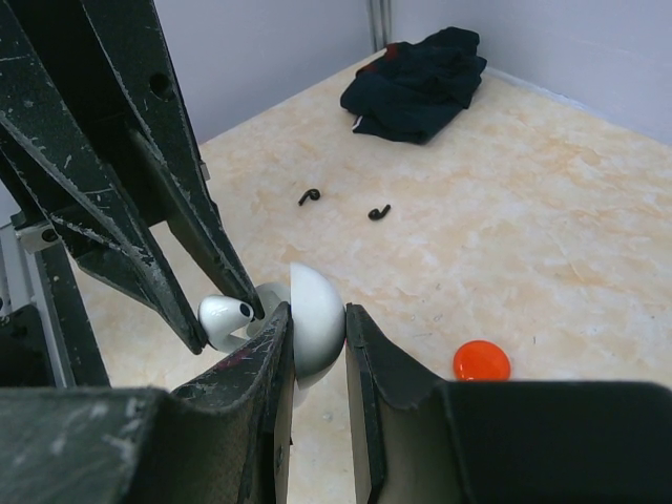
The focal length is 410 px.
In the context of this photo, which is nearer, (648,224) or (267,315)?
(267,315)

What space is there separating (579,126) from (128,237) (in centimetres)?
62.3

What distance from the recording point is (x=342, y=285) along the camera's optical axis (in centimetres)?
46.4

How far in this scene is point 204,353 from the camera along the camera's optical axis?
440 millimetres

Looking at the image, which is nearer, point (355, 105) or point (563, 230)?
point (563, 230)

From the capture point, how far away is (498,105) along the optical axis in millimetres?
628

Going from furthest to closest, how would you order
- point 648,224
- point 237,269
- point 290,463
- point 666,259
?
point 648,224 → point 666,259 → point 290,463 → point 237,269

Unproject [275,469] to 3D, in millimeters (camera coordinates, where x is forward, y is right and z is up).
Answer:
(95, -14, -50)

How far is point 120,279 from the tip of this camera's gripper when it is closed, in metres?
0.08

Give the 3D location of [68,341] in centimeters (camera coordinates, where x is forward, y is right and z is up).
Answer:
(48.8, -32.0, -10.3)

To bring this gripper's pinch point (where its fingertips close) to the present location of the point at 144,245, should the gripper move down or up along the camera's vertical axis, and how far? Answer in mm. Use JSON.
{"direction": "up", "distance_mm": 23}

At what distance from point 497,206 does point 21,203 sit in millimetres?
469

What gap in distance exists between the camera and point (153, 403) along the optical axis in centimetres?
3.6

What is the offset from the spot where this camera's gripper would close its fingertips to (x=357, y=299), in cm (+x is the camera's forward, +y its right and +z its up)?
(30.0, 2.7, -2.8)

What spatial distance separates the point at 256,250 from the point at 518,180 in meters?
0.34

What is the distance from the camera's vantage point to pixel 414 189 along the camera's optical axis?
0.54 metres

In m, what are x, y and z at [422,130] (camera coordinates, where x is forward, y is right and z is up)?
(0.580, 0.122, 0.176)

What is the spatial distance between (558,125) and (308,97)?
0.41m

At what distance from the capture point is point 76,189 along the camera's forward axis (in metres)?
0.12

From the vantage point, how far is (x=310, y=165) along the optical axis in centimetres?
61.3

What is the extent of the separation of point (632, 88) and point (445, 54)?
0.824 feet

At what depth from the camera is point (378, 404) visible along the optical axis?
78 millimetres

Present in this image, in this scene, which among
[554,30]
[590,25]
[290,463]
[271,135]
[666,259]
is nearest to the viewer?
[290,463]

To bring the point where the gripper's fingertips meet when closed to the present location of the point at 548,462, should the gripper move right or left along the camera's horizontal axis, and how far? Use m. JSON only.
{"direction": "right", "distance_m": 0.020}

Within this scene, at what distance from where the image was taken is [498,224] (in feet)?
1.58

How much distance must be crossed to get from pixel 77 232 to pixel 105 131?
4.0 cm

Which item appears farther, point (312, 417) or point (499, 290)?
point (499, 290)
